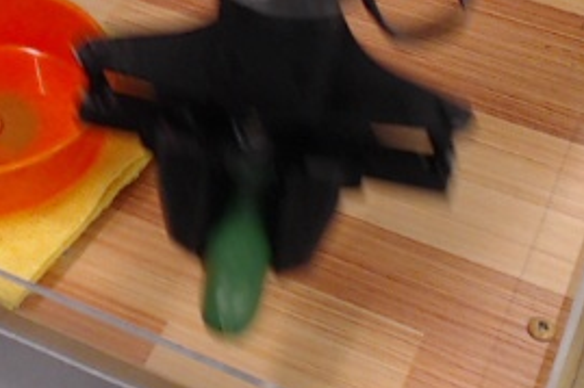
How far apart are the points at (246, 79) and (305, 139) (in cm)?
3.4
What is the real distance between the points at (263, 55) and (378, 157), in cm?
5.1
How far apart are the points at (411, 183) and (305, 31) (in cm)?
6.4
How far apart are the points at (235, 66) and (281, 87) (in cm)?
1.3
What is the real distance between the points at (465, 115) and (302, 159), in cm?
4.5
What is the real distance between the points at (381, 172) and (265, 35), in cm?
5.9
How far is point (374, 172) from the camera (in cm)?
35.1
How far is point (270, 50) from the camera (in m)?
0.321
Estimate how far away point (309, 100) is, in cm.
32.9
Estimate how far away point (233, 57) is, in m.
0.326
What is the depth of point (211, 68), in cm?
34.6
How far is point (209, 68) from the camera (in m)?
0.346
